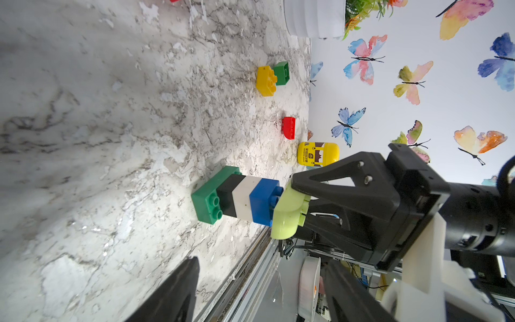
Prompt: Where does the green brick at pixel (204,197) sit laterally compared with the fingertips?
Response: Left by 52 mm

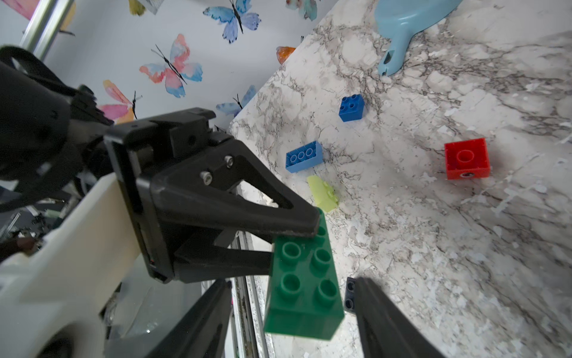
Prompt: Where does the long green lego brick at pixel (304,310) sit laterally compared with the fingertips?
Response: Right by 6 mm

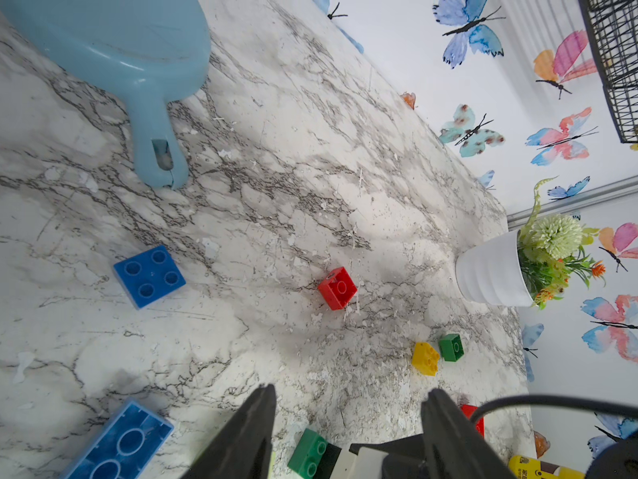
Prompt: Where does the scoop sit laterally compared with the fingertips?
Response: Left by 160 mm

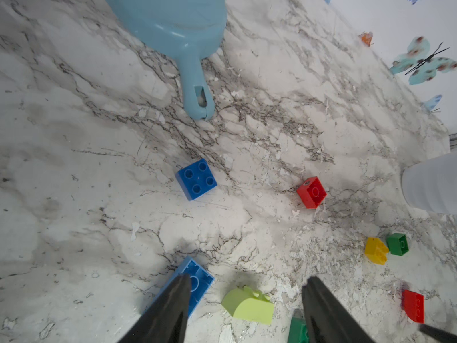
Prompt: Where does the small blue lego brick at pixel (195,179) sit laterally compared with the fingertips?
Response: Left by 51 mm

